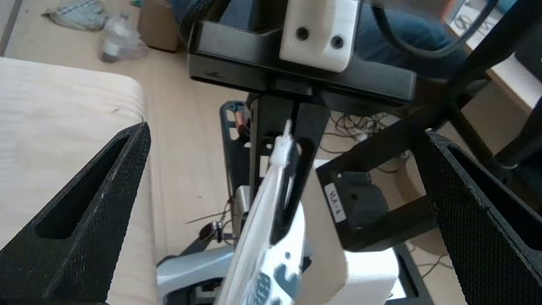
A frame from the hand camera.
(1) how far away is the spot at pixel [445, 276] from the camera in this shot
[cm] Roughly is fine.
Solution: It's roughly 154 centimeters from the lens.
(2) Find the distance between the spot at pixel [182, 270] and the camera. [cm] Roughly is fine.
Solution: It's 76 centimeters away.
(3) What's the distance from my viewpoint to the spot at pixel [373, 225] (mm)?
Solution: Approximately 317 millimeters.
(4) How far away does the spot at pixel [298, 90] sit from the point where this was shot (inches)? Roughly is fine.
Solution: Around 7 inches.
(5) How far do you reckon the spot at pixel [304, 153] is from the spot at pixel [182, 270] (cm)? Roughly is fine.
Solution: ~65 centimeters
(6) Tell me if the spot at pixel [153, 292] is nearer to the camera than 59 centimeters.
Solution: yep
